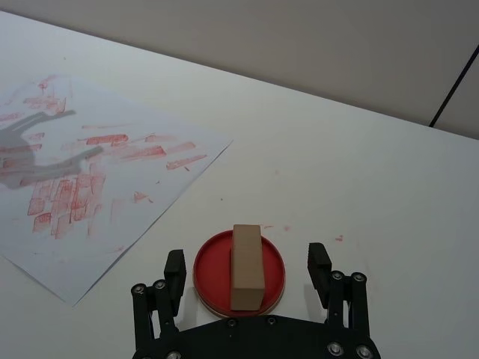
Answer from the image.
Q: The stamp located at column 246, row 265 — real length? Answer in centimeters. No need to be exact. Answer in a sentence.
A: From one end to the other, the stamp located at column 246, row 265 is roughly 5 cm.
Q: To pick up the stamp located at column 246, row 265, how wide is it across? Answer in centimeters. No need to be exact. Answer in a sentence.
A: The span of the stamp located at column 246, row 265 from edge to edge is 2 cm.
